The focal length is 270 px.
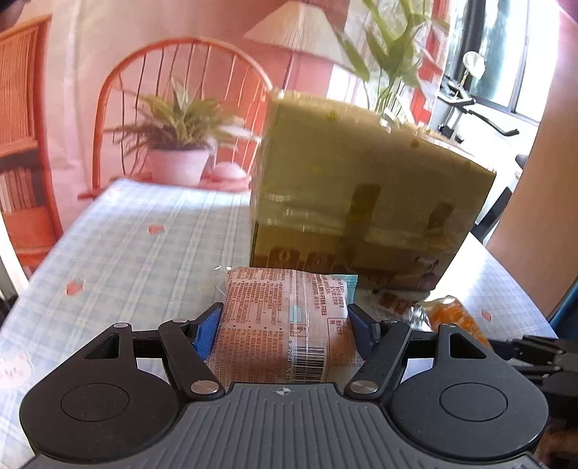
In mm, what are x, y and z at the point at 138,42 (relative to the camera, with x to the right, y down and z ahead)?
(-288, -391, 353)

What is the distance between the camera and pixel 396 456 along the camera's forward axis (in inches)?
1.43

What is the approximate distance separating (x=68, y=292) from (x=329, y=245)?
0.327m

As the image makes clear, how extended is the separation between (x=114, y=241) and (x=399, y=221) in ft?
1.268

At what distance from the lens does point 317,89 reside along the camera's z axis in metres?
0.554

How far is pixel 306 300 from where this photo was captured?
13.5 cm

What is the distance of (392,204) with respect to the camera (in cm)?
28.0

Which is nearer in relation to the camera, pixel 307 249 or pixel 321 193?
pixel 321 193

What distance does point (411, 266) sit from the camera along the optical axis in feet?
1.112

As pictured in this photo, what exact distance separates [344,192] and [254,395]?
0.240 metres

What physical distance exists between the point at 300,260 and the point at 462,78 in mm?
2005

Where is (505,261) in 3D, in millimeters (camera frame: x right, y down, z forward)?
(622, 52, 571)

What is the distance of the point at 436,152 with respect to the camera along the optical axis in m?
0.241

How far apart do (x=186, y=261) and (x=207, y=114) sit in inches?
13.50

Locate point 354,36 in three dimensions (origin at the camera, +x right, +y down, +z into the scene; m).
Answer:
(0.163, -0.494, 0.485)

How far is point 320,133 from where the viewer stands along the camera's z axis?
0.230 m

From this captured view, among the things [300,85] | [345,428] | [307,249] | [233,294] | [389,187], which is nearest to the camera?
[345,428]

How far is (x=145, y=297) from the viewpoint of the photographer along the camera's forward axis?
275mm

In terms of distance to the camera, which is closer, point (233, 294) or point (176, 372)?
point (176, 372)

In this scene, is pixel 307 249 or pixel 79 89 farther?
pixel 79 89

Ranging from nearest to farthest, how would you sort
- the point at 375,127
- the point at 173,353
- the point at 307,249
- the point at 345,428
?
the point at 345,428
the point at 173,353
the point at 375,127
the point at 307,249

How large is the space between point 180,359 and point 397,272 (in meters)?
0.329

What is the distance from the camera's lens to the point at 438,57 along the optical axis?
0.573 metres
